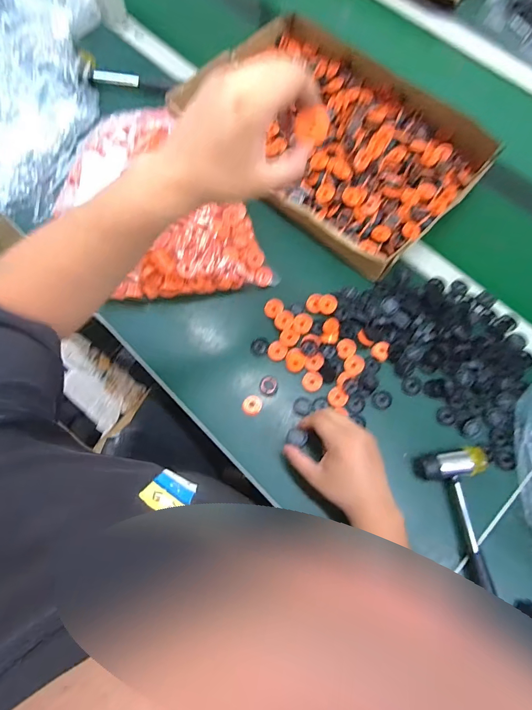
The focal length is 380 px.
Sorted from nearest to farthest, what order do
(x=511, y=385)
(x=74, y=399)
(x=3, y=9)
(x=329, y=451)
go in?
1. (x=329, y=451)
2. (x=511, y=385)
3. (x=3, y=9)
4. (x=74, y=399)

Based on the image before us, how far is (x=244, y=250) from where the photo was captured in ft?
1.862

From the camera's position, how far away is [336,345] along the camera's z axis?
54.6 cm

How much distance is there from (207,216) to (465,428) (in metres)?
0.458

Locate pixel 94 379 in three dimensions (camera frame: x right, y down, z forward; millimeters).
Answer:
(-524, 74, 1167)

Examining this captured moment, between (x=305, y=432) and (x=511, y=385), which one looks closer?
(x=305, y=432)

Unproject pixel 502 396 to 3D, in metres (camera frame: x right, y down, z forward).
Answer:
(0.325, 0.056, 0.525)

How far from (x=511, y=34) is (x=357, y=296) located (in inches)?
25.58

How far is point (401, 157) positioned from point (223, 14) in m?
0.609

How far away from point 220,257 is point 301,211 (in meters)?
0.142

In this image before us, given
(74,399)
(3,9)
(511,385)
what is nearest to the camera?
(511,385)

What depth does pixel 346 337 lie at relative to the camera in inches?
21.93

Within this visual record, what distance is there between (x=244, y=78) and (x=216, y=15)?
2.652 feet

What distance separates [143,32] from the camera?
2.476 ft

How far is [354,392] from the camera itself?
1.738 feet

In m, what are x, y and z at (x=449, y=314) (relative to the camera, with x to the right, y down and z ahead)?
(0.268, -0.059, 0.558)

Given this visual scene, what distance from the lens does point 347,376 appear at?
53.4cm

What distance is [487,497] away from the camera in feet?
1.696

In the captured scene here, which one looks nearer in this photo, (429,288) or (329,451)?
(329,451)

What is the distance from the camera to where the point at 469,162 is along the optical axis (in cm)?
63.4

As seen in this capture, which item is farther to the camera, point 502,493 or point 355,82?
point 355,82

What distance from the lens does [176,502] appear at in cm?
30.7

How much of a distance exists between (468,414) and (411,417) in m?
0.075
